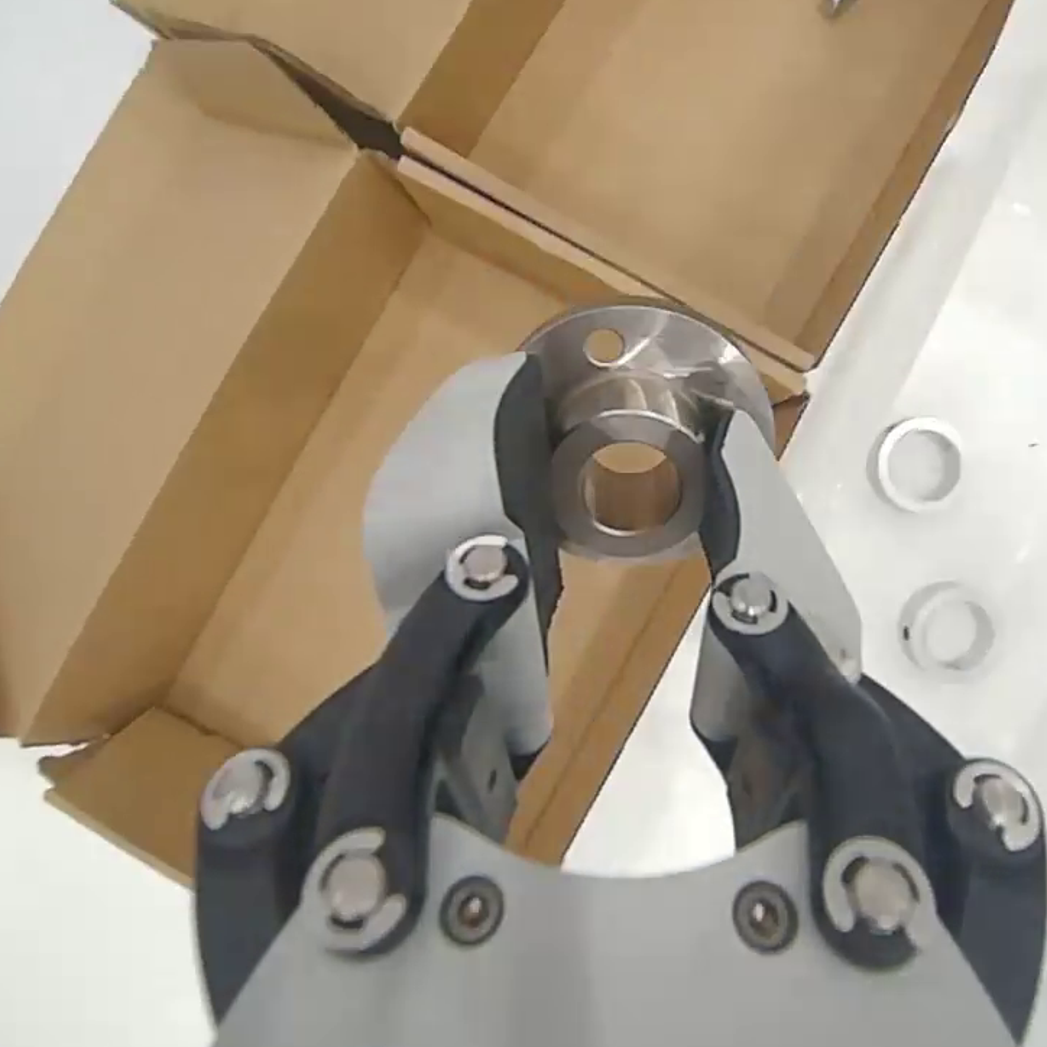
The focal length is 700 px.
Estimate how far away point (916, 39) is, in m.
0.37
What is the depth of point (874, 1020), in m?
0.05
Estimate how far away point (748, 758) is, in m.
0.09
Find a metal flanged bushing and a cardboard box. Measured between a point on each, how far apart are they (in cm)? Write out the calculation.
Metal flanged bushing: at (644, 386), depth ≈ 12.5 cm
Cardboard box: at (116, 550), depth ≈ 30.0 cm
Gap in the image plane ≈ 23.6 cm
Depth gap = 30.0 - 12.5 = 17.5 cm
Straight-line distance = √(gap in the image plane² + depth gap²) = √(23.6² + 17.5²) = 29.4 cm
